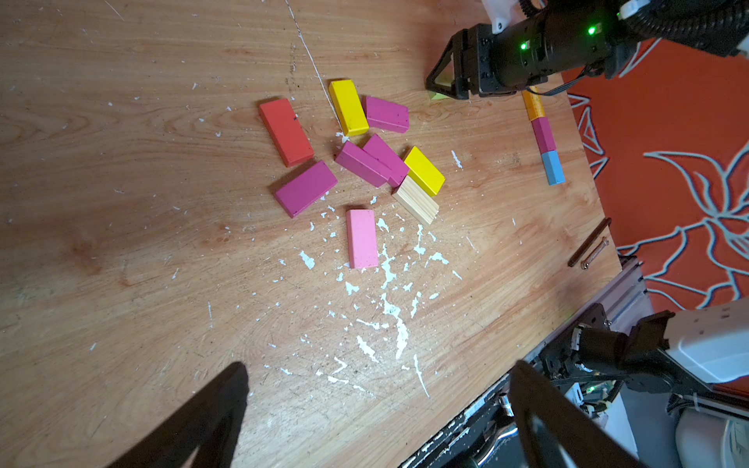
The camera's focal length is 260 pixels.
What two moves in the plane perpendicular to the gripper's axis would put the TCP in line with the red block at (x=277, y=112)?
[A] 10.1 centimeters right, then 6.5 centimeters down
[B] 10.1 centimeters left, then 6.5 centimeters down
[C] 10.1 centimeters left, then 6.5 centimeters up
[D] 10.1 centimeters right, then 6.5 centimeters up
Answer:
C
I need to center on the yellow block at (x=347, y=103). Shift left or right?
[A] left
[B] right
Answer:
A
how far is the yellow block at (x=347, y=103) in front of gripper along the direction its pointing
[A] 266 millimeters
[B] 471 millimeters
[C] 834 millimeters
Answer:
A
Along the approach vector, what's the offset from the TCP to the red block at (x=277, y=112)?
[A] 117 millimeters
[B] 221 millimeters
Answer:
B
